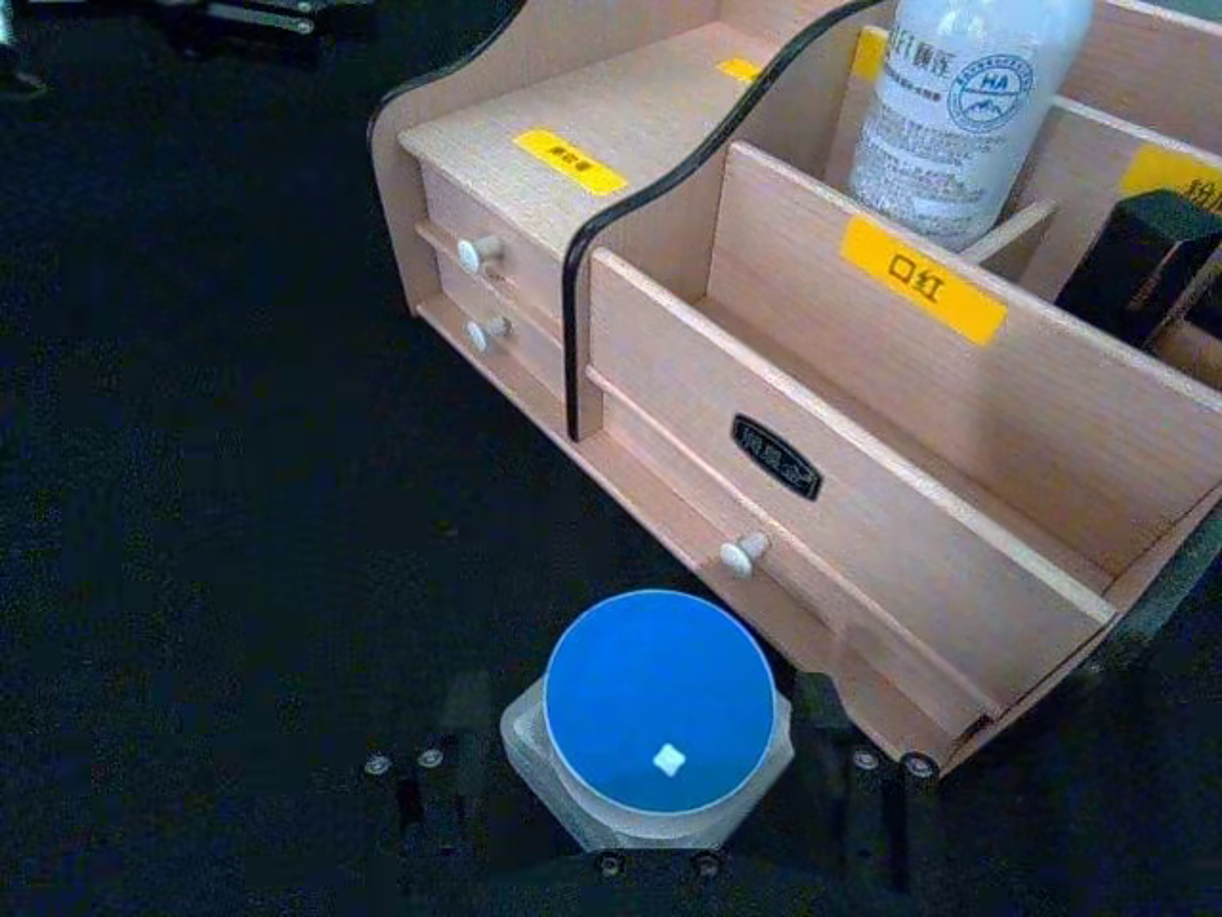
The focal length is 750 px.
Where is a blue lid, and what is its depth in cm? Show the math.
Pixel: (659, 696)
Opposite edges: (545, 702), (774, 702)
Apparent size = 774 - 545 = 229 px
Actual size ≈ 5.2 cm
Distance from the camera = focal length × actual size / apparent size = 750 × 5.2 / 229 = 17.0 cm
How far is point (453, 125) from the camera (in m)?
0.280
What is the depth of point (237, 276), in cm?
35.3
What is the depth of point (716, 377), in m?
0.205
